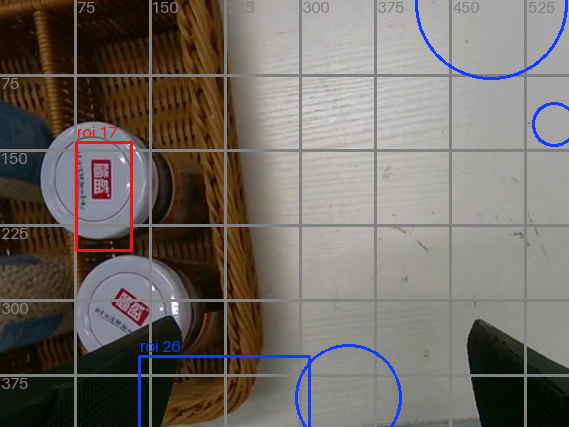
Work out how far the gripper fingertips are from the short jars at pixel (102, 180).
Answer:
About 17.2 cm
